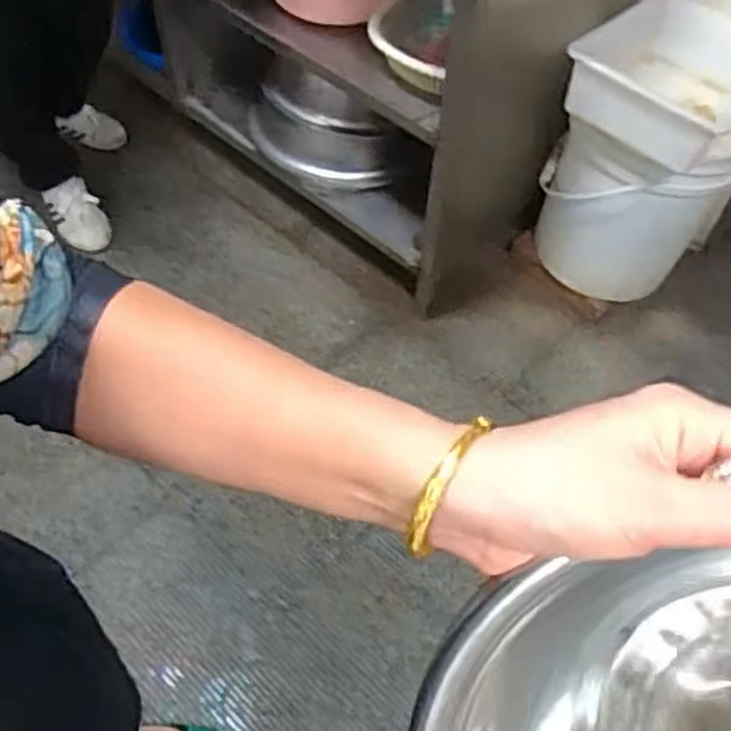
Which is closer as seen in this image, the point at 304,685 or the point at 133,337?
the point at 133,337

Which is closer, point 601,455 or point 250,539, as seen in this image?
point 601,455

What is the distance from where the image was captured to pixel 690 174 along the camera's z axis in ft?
4.596

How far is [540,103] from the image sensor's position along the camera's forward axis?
60.67 inches

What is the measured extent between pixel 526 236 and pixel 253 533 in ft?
2.688

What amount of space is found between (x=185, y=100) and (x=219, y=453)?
1.693 meters

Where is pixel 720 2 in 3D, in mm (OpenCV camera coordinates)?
(630, -648, 1481)

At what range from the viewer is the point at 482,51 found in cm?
151.7

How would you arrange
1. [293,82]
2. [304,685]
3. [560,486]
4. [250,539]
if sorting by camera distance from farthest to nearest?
1. [293,82]
2. [250,539]
3. [304,685]
4. [560,486]

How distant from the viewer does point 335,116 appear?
5.292 ft

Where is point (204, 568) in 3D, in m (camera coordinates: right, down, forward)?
(-0.280, 0.350, 1.401)

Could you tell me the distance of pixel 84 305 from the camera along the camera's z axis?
1.135 ft

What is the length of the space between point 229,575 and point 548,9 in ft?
3.751

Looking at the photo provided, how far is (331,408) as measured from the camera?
0.316 meters

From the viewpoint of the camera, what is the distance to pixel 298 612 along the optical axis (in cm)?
136.8

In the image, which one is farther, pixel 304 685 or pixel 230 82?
pixel 230 82

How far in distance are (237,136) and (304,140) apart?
196 mm

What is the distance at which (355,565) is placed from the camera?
141.5 cm

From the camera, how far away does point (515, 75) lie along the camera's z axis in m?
1.525

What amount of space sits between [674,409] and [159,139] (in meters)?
1.868

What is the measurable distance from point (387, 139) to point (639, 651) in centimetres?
133.7

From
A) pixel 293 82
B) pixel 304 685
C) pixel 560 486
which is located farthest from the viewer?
pixel 293 82

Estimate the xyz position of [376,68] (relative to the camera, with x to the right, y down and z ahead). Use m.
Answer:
(0.017, -0.514, 1.403)
